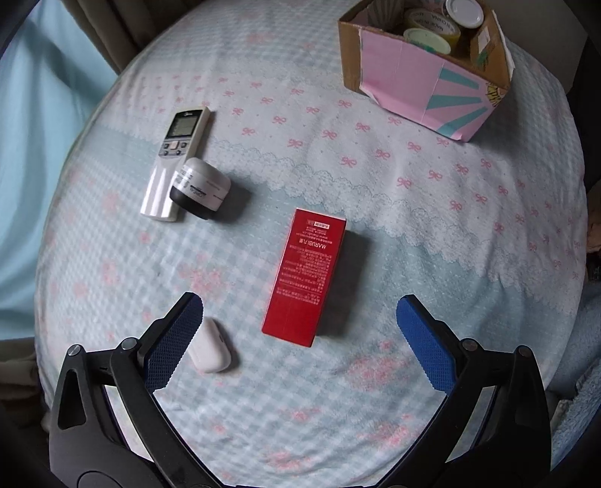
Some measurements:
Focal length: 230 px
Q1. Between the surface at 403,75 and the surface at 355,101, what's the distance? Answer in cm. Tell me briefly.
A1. The surface at 403,75 and the surface at 355,101 are 7.6 cm apart.

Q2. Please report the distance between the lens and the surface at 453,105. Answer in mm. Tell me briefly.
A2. The surface at 453,105 sits 165 mm from the camera.

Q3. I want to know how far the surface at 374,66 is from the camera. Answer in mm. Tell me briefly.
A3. Along the camera's viewing axis, the surface at 374,66 is 179 mm out.

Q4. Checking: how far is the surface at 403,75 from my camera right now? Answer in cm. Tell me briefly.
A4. Measured from the camera, the surface at 403,75 is 16.8 cm away.

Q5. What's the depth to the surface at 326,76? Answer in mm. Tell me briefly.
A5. The distance from the camera to the surface at 326,76 is 248 mm.

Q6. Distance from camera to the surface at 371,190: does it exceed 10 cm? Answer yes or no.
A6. yes

